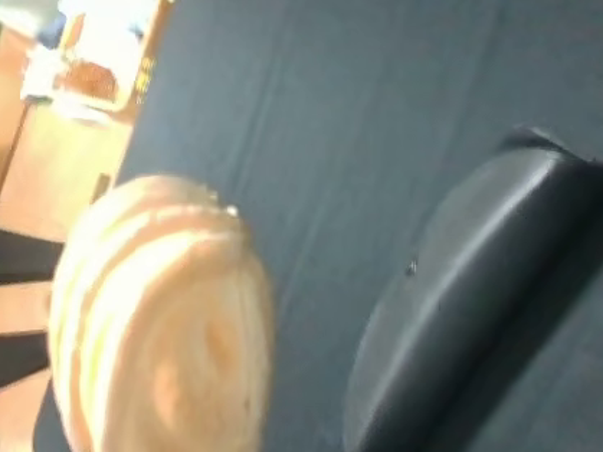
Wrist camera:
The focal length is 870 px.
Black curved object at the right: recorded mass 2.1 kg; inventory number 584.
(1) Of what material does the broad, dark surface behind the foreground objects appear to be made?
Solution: Apparently fabric
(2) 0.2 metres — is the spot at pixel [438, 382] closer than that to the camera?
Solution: nope
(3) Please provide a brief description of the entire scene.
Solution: A pale tan, rounded object stands at the lower left, and a smooth, black, curved object lies at the right, against a broad dark grey surface with faint creases. In the background at the upper left, light brown surfaces and a brightly lit, indistinct group of items are visible. The image is rather blurred.
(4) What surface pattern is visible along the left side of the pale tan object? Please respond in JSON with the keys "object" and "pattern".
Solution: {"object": "pale tan object", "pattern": "curved ridges or bands"}
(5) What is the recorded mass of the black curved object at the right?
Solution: 2.1 kg
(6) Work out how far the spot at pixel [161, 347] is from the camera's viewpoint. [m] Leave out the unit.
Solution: 0.162
